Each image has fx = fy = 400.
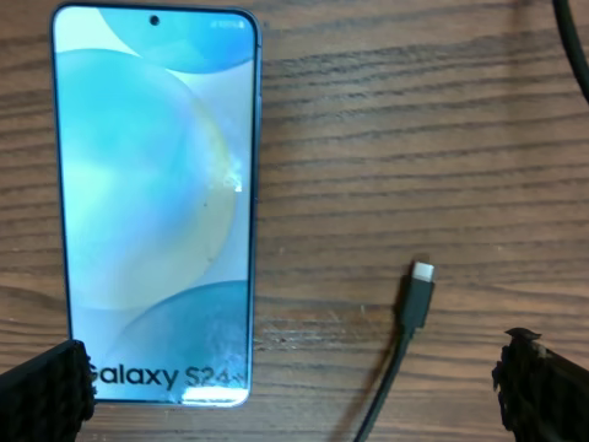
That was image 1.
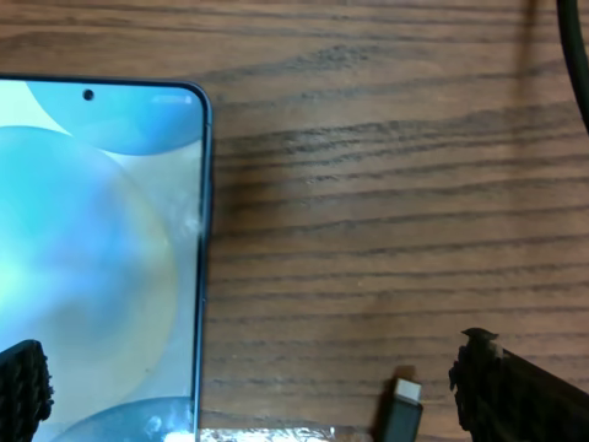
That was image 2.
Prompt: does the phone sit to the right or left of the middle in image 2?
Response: Left.

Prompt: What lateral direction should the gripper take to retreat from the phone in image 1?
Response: Right.

